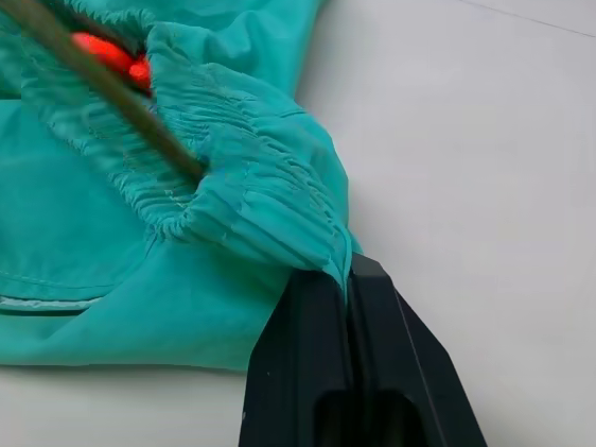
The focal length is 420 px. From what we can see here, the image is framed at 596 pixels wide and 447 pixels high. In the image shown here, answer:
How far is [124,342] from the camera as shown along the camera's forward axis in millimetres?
99

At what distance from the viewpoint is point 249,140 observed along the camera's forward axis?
0.100 metres

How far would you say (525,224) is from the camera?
0.172 metres

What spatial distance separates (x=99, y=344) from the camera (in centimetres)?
10.2

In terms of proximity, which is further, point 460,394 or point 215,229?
point 215,229

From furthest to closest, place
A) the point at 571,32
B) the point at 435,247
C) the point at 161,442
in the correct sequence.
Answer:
the point at 571,32, the point at 435,247, the point at 161,442

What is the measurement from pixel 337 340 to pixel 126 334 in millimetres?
59

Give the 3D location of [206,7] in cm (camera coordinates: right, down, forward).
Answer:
(-4.3, -10.1, 19.3)

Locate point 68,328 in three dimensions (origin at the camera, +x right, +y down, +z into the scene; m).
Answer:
(-0.059, 0.027, 0.105)

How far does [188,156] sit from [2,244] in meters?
0.072

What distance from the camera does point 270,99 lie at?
0.402ft

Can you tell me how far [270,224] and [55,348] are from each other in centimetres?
7.1

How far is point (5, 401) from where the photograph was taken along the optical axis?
0.387 ft

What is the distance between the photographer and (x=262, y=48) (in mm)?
178

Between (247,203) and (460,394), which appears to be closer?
(460,394)

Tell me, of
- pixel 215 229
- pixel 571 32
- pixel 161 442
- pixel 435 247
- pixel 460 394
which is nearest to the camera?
pixel 460 394

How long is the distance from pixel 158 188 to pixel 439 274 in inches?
4.07

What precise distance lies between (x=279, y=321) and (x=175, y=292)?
0.120 ft

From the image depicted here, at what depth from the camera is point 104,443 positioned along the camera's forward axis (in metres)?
0.113

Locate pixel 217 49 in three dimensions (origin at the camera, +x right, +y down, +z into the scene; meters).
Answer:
(-0.031, -0.068, 0.163)

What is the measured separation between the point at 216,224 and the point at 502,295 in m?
0.117

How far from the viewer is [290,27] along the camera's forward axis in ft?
0.618

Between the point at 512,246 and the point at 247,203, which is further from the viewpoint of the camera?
the point at 512,246
